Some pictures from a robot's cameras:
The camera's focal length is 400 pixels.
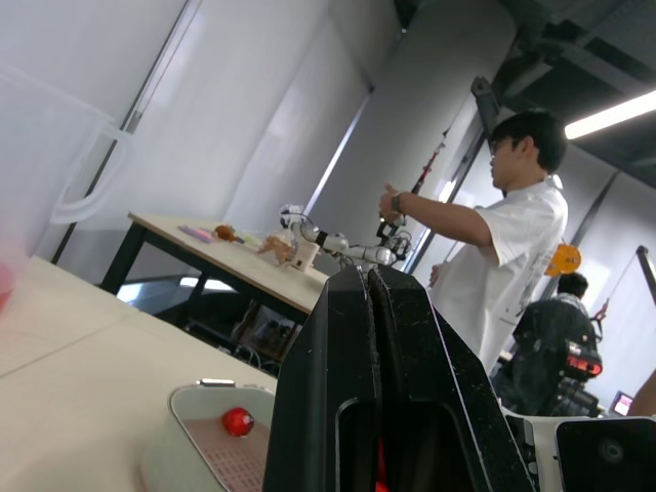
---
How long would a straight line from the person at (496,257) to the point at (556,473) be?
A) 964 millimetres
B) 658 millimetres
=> A)
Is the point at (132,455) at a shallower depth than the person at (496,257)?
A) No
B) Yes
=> B)
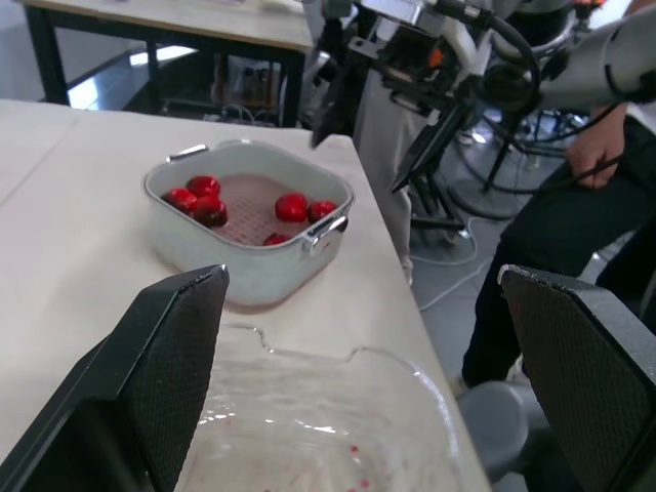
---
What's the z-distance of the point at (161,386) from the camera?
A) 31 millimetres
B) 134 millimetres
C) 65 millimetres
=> C)
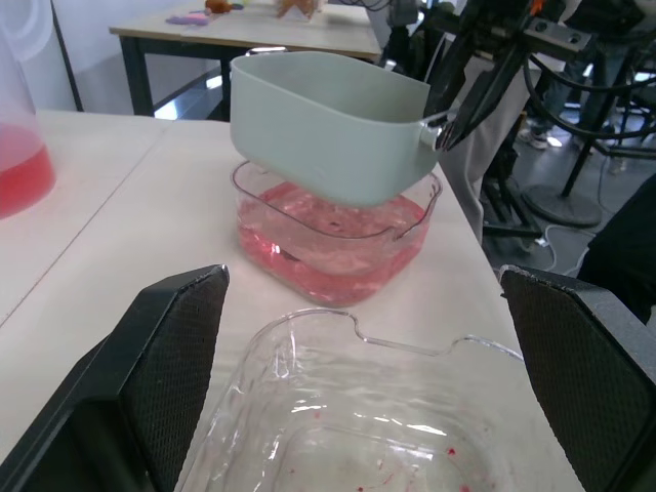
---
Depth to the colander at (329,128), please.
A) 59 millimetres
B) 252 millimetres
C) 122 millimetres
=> B)
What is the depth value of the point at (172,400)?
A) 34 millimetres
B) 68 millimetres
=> B)
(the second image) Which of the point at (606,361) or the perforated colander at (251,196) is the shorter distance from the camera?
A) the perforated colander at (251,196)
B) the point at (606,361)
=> B)
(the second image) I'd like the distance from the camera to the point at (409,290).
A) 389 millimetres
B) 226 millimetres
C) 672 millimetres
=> A)
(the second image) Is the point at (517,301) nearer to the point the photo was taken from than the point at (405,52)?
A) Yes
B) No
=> A)
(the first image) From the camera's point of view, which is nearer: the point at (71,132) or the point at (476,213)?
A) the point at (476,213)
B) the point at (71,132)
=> B)
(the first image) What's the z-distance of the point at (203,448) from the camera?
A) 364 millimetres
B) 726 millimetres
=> A)
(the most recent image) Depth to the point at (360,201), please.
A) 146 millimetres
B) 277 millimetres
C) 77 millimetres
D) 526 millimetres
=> B)
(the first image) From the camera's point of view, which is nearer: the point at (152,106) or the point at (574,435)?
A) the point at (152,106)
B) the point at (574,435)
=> B)
